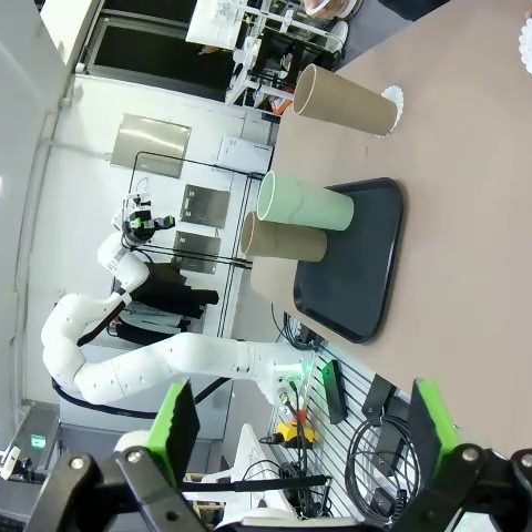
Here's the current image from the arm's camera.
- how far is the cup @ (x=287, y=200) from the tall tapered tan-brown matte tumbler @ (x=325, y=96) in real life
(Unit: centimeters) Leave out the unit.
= 18.0
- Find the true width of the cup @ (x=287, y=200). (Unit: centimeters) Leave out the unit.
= 7.1
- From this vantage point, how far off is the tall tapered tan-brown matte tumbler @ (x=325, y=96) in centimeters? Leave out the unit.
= 54.8
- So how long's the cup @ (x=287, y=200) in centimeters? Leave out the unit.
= 17.0
